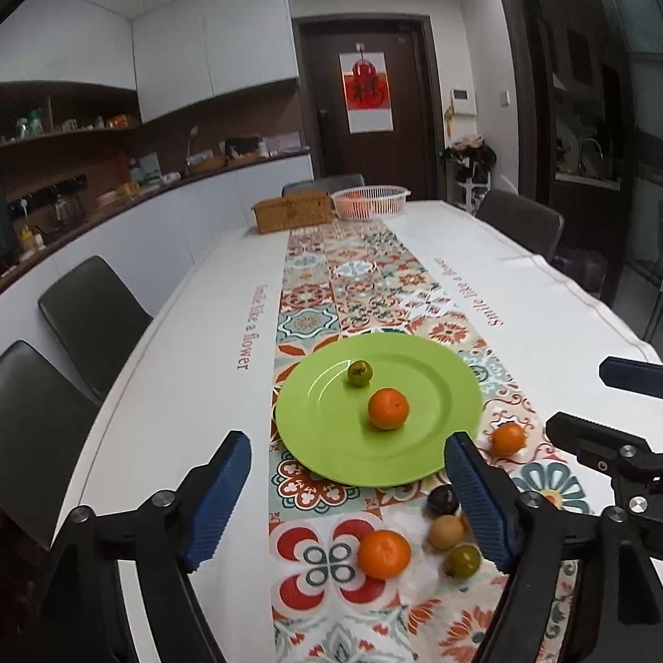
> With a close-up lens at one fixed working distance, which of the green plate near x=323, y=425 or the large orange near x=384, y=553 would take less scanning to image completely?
the large orange
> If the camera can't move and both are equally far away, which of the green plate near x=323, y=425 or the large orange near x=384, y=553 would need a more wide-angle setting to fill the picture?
the green plate
